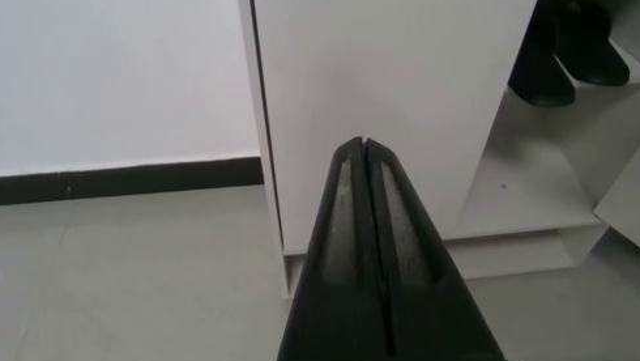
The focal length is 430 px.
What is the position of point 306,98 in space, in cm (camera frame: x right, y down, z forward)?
(-1.2, -7.2, 37.1)

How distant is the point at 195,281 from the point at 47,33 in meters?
0.401

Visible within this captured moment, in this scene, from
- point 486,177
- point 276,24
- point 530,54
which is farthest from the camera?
point 486,177

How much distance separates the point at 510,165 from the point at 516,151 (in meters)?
0.034

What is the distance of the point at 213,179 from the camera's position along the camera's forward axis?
748mm

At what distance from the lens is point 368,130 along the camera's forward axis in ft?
1.334

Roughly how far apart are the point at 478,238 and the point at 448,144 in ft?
1.059

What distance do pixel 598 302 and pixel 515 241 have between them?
0.496 ft

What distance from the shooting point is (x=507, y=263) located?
67.9cm

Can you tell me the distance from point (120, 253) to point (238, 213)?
19.5 centimetres

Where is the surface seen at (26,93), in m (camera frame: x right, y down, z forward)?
(-0.420, -0.125, 0.610)

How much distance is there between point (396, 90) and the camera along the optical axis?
37.8 cm

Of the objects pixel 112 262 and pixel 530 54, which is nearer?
pixel 530 54

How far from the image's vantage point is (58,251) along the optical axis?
69.1 centimetres

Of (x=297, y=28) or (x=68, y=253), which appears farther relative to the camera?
(x=68, y=253)

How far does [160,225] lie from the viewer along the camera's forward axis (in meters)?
0.719

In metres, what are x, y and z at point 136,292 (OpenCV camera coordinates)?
(-0.279, 0.169, 0.654)

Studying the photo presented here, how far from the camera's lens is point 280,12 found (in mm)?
311

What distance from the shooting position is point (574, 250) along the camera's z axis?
0.678 meters

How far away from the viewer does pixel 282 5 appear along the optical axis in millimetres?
308

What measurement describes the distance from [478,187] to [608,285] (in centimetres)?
28.2

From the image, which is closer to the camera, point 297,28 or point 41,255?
point 297,28

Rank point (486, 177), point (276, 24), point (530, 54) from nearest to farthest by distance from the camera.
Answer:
point (276, 24) < point (530, 54) < point (486, 177)
